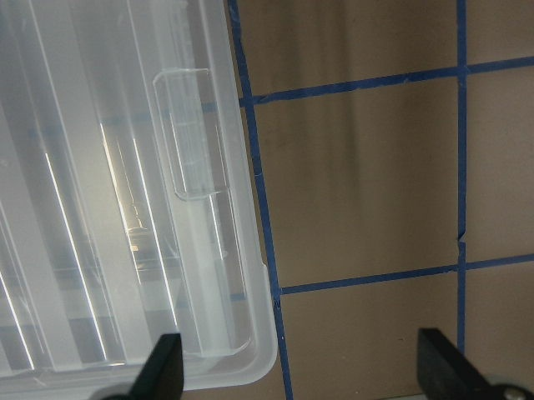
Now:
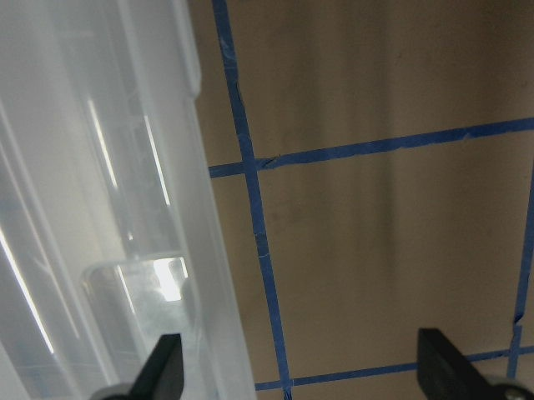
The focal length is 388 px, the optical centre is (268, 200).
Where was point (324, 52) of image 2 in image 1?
[301, 17]
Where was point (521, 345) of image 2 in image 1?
[466, 260]
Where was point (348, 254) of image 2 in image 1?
[322, 175]
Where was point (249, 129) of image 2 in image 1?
[248, 73]
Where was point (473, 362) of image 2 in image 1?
[428, 276]
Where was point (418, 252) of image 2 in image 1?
[376, 174]
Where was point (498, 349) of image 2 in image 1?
[448, 264]
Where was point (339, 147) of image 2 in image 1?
[313, 87]
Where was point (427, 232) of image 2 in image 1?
[382, 157]
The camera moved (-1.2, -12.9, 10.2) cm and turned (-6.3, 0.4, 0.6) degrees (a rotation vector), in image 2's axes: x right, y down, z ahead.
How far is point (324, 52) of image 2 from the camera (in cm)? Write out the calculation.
In image 1: (301, 17)
Lens distortion: small
With the camera's turn undone = (301, 17) rotated by (6.3, -0.4, -0.6) degrees = (298, -38)
Parallax in y = -38 - 52 = -90 px
Pixels from centre = -38 - 200 = -238 px
Depth = (focal length * move down - pixels from centre * move ahead) / parallax = (388 * (-12.9) - (-238) * 10.2) / (-90) = (-5005.2 - (-2427.6)) / (-90) = -2577.6 / (-90) = 28.6 cm
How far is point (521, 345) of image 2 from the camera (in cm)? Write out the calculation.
In image 1: (466, 260)
Lens distortion: small
With the camera's turn undone = (466, 260) rotated by (6.3, -0.4, -0.6) degrees = (461, 215)
Parallax in y = 215 - 345 = -130 px
Pixels from centre = 215 - 200 = 15 px
Depth = (focal length * move down - pixels from centre * move ahead) / parallax = (388 * (-12.9) - 15 * 10.2) / (-130) = (-5005.2 - 153) / (-130) = -5158.2 / (-130) = 39.7 cm
